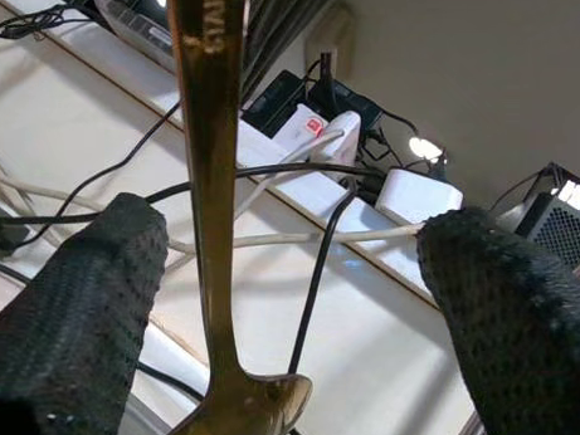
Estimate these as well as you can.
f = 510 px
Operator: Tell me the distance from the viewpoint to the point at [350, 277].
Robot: 475 mm
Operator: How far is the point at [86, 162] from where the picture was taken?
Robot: 494 mm
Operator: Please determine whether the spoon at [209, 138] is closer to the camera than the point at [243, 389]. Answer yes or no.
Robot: yes
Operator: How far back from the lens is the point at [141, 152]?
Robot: 495 mm
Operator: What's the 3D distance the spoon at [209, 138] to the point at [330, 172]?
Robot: 412 mm
